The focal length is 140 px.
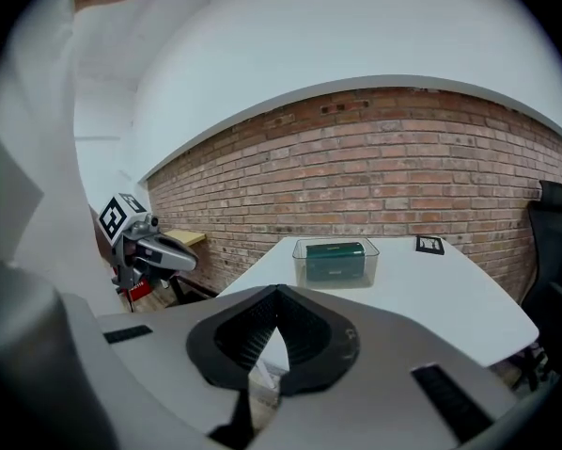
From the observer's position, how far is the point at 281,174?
72.6 centimetres

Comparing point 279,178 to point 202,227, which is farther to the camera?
point 202,227

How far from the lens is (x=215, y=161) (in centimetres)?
89.1

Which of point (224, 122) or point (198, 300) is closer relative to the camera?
point (224, 122)

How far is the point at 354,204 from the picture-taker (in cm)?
61.9

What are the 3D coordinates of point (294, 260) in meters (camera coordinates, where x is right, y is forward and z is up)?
(0.035, 0.359, -0.090)

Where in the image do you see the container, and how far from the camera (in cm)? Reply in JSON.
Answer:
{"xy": [336, 262], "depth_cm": 32.6}

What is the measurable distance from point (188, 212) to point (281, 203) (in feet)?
3.101

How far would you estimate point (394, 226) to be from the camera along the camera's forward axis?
566 mm

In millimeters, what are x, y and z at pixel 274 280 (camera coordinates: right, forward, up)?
(-18, 427, -170)

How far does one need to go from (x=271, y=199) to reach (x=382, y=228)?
1.927 ft

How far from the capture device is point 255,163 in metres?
0.771

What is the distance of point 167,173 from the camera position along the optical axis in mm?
1212

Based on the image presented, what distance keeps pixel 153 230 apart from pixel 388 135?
0.860 m

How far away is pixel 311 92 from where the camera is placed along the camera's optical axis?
48.1cm

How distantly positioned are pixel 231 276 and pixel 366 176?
3.804 ft

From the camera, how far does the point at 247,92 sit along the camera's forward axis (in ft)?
1.787

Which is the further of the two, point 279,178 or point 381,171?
point 279,178
